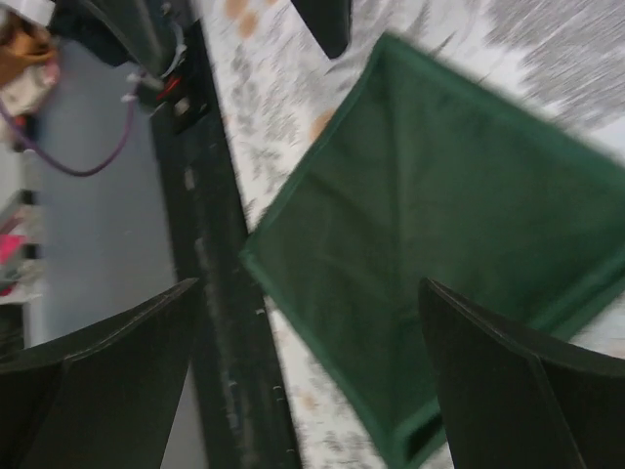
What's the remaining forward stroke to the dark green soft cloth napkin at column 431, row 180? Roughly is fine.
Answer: 130 mm
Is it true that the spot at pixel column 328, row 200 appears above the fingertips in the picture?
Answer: yes
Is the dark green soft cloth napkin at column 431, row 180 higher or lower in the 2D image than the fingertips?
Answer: higher
